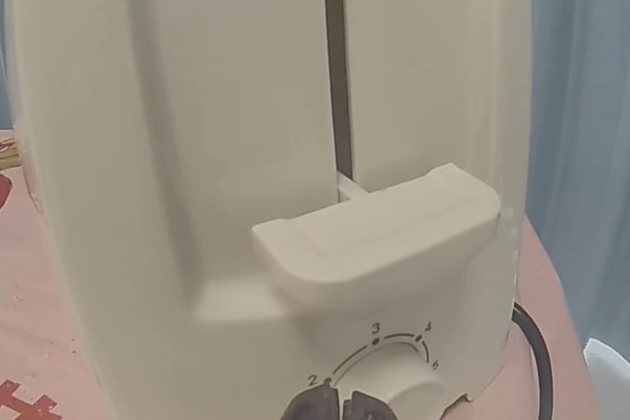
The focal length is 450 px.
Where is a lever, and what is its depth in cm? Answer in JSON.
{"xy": [381, 233], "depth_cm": 9.0}
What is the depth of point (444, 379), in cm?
12.8
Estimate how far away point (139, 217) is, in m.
0.073
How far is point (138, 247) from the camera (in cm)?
7.3
